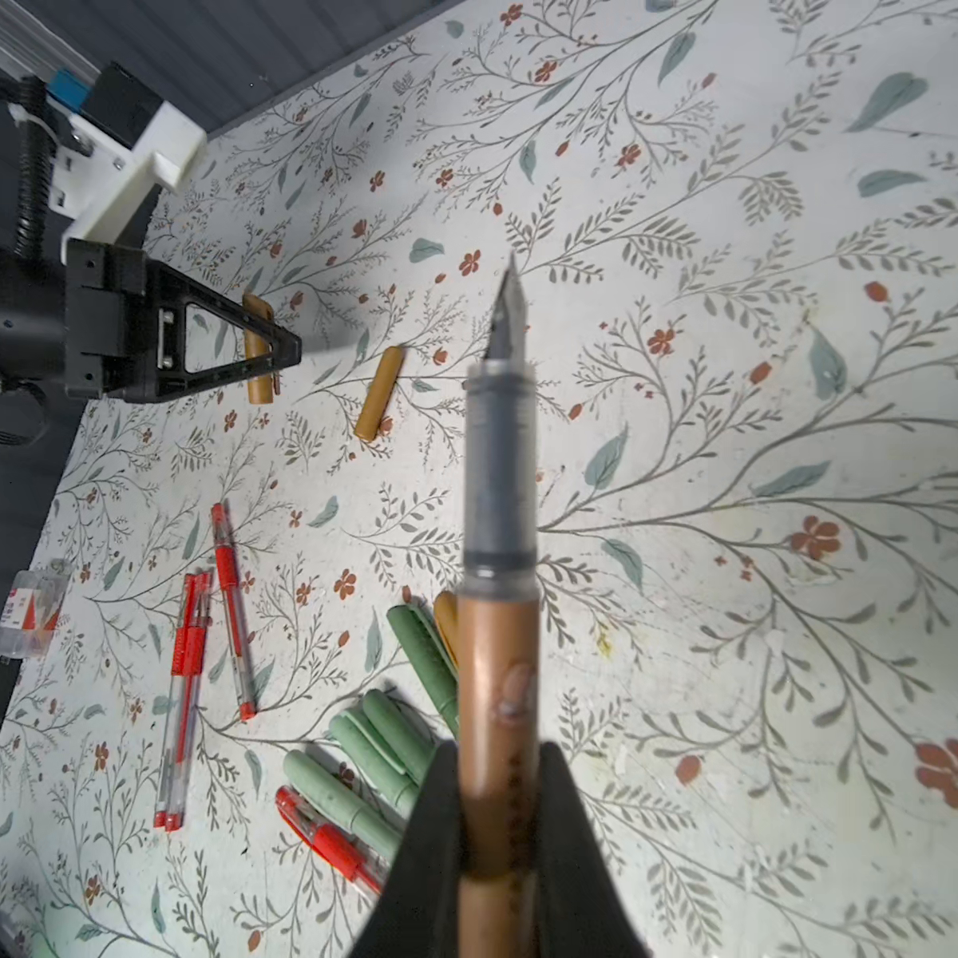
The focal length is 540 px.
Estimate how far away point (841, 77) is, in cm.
24.8
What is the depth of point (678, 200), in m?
0.275
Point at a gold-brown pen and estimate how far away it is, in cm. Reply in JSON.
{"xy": [500, 587], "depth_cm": 7.6}
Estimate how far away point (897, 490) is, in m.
0.192
